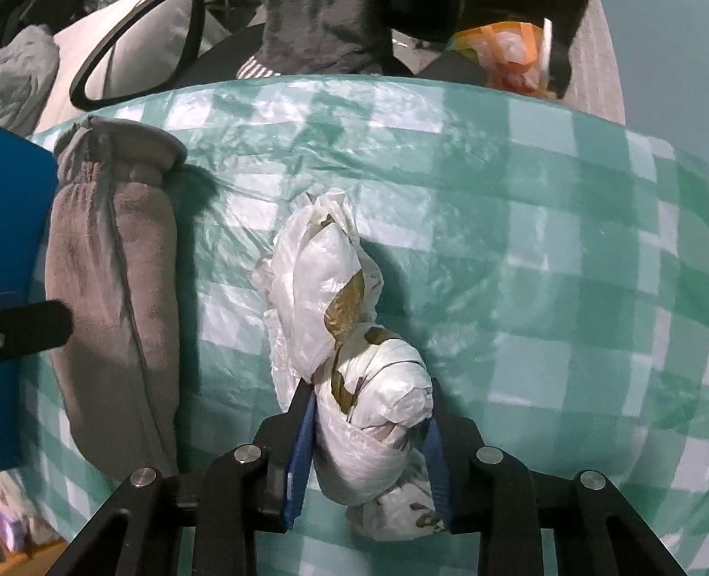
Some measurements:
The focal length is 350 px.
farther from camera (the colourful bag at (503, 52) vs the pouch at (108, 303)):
the colourful bag
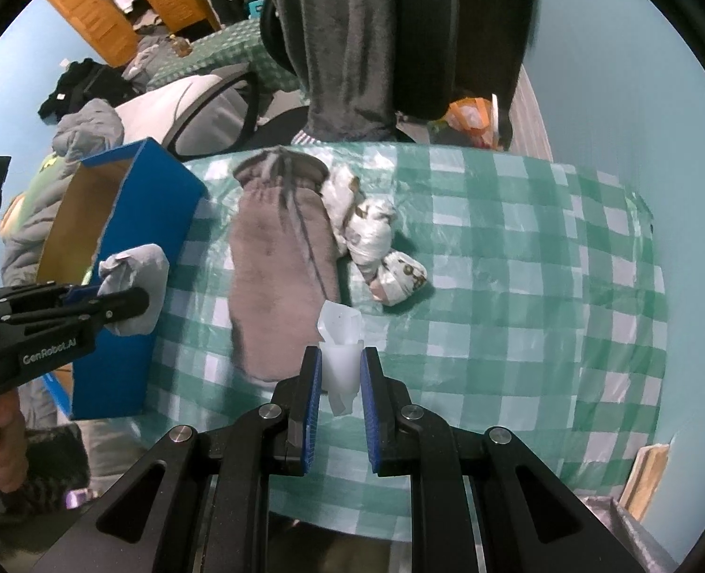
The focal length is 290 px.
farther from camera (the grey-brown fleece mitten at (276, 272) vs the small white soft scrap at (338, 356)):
the grey-brown fleece mitten
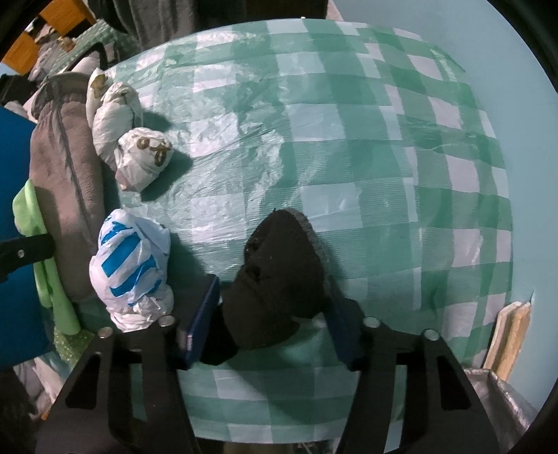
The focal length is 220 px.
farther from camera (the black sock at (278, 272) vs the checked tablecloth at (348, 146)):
the checked tablecloth
